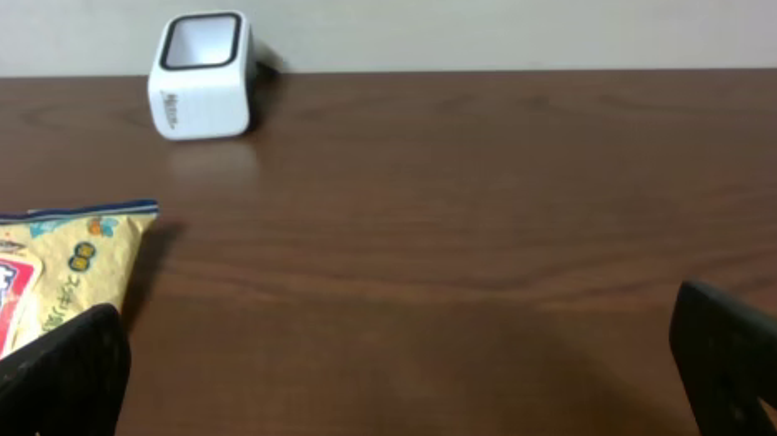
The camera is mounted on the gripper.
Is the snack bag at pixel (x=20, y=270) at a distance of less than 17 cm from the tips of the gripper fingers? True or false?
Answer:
False.
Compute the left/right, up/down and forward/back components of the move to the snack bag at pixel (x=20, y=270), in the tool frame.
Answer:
Left by 20.4 cm, down by 11.6 cm and forward by 17.0 cm.
